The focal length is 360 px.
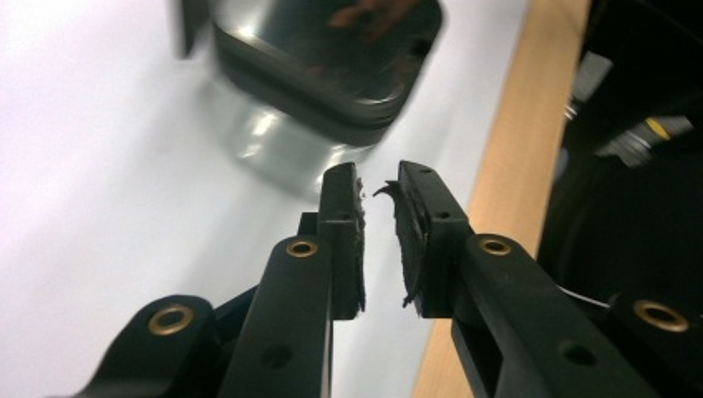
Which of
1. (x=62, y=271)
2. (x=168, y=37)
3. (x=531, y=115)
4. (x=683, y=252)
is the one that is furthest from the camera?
(x=531, y=115)

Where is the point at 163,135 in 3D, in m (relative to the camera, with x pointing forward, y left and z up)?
(0.188, 0.099, 0.034)

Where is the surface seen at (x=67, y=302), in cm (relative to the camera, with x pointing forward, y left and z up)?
(15.1, 12.0, -4.4)

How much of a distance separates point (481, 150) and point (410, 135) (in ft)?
0.170

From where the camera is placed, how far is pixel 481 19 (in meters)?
0.291

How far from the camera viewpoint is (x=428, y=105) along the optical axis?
0.798 feet

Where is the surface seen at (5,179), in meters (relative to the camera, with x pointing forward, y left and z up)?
(0.161, 0.156, 0.009)

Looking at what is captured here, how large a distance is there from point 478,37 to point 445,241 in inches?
10.51

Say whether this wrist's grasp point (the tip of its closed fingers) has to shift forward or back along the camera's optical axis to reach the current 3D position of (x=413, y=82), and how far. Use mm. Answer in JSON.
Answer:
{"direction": "forward", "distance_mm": 19}

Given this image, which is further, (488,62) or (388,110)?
(488,62)

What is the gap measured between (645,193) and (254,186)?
28.1 centimetres

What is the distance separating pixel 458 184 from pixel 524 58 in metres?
0.151

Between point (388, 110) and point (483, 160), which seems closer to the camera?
point (388, 110)

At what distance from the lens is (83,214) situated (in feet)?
0.539

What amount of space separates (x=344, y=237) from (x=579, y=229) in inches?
10.95

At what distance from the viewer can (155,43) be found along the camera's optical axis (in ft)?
0.675

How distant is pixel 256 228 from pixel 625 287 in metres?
0.244

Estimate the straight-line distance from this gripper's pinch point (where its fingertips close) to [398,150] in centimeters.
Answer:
11.9

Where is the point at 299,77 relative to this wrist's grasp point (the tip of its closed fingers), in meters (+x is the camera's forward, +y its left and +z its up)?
(0.007, 0.027, 0.048)

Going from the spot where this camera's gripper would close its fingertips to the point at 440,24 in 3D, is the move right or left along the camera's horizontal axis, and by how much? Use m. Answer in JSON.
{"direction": "right", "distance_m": 0.027}

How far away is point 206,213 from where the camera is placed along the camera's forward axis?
18.0 cm

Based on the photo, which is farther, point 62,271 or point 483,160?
point 483,160

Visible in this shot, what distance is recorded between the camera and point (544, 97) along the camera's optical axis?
289 mm

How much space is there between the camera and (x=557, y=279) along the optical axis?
26.9 cm

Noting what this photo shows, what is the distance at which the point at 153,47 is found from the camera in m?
0.205

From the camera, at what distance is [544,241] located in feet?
0.916

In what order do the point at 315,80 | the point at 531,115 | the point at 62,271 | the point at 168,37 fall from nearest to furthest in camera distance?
1. the point at 315,80
2. the point at 62,271
3. the point at 168,37
4. the point at 531,115
